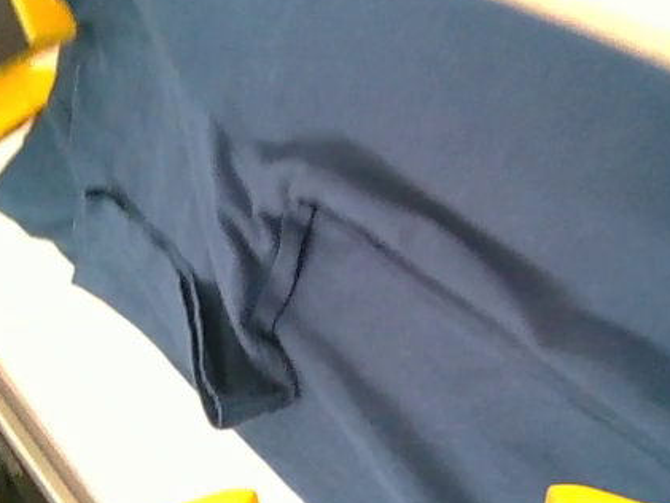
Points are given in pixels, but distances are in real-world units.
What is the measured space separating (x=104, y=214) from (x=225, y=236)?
122 millimetres

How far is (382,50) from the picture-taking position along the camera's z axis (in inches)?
8.82

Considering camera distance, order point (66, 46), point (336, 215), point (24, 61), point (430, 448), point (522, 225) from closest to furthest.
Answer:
1. point (522, 225)
2. point (430, 448)
3. point (336, 215)
4. point (24, 61)
5. point (66, 46)

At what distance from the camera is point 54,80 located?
1.220 ft

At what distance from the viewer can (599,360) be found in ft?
0.554

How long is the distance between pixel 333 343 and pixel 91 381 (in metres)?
0.198

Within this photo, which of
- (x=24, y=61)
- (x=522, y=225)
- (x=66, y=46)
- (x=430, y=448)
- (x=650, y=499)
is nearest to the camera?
(x=650, y=499)

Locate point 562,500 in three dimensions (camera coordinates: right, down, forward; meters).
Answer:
(0.031, 0.034, 0.080)

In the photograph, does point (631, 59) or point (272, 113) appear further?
point (272, 113)

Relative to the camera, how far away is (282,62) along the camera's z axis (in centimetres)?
25.0

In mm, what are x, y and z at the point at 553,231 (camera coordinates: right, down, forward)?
(64, -6, 179)

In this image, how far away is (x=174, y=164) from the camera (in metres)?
0.311

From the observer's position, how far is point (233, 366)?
25.2 centimetres

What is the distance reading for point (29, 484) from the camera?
16.74 inches

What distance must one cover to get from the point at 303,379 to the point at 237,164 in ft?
0.285

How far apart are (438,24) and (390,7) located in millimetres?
22

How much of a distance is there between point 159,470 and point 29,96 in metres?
0.221

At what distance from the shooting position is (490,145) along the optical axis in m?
0.193

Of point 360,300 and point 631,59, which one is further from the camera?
point 360,300

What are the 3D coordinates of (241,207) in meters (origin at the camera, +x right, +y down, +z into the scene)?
(-0.035, -0.016, 0.239)

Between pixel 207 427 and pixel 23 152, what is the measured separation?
0.668ft

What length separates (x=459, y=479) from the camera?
20.0 centimetres

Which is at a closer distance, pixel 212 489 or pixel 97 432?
pixel 212 489
